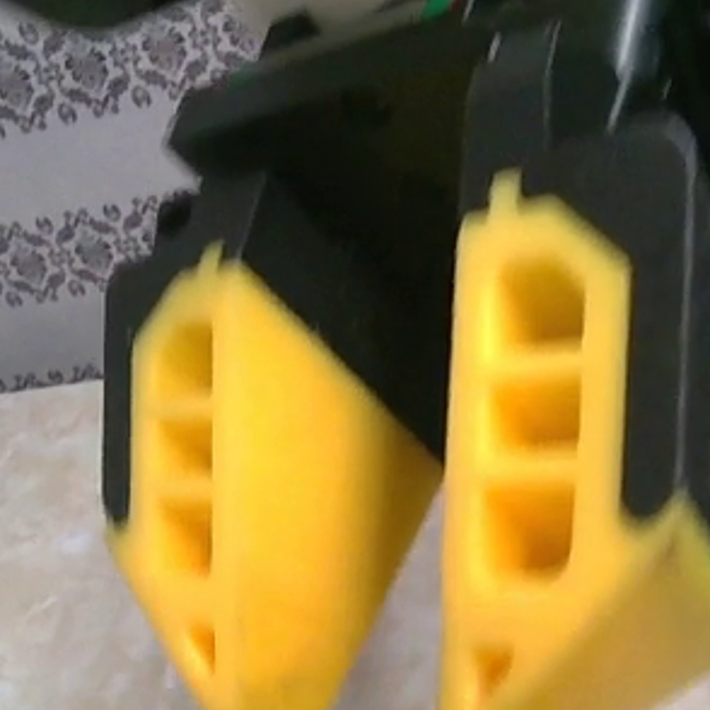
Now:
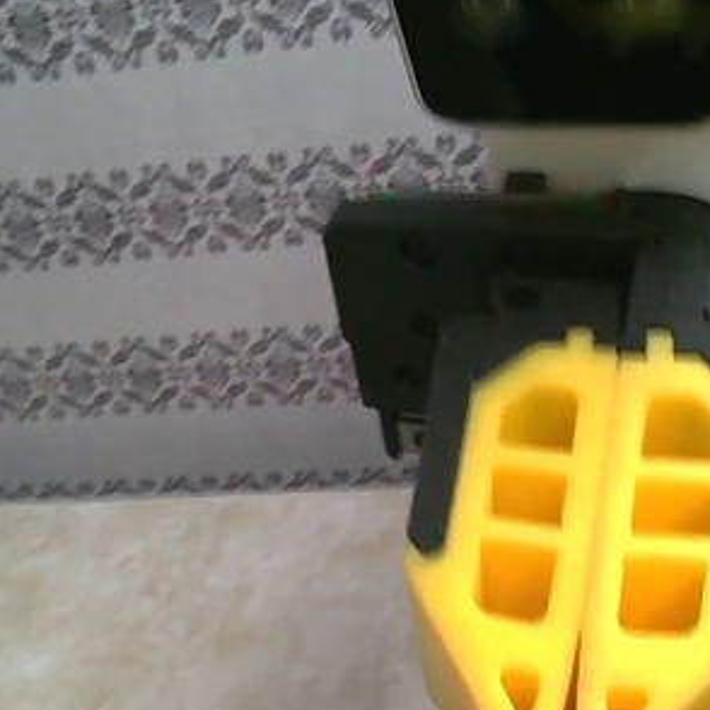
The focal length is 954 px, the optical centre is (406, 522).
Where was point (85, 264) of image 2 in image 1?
[83, 118]
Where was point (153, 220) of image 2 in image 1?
[149, 58]
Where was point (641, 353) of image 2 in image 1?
moved
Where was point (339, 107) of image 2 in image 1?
out of view
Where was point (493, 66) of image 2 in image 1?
moved
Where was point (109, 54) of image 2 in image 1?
out of view
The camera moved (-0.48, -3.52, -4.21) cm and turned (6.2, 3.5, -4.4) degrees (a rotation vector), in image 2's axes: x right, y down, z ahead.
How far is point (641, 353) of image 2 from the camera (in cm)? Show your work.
In image 1: it moved, so can't triangulate
Estimated depth ≈ 13.3 cm
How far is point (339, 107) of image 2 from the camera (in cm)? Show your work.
In image 1: out of view, so can't triangulate
Estimated depth ≈ 63.4 cm
